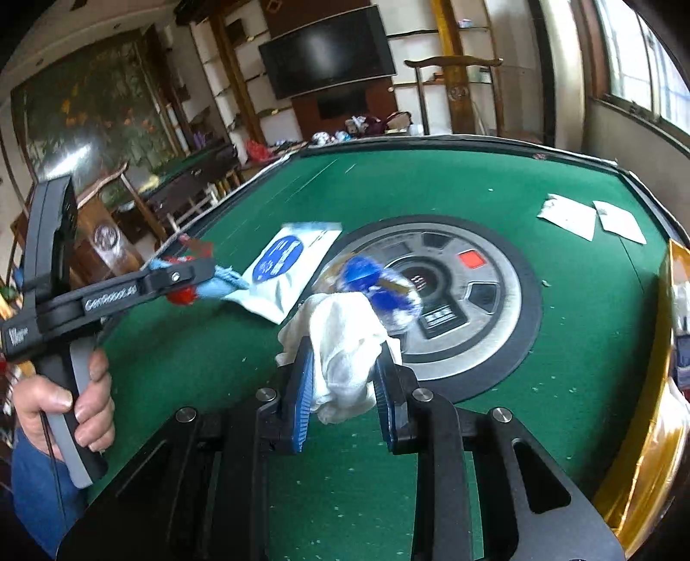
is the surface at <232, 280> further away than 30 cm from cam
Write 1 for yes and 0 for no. 0
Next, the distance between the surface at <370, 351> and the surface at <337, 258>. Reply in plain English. The vector from the surface at <370, 351> to the surface at <337, 258> has a length of 19.2 cm.
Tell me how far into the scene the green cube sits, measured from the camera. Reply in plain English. I can't tell, because I don't see any green cube.
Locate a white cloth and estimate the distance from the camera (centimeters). <345, 345>, 10.7 cm
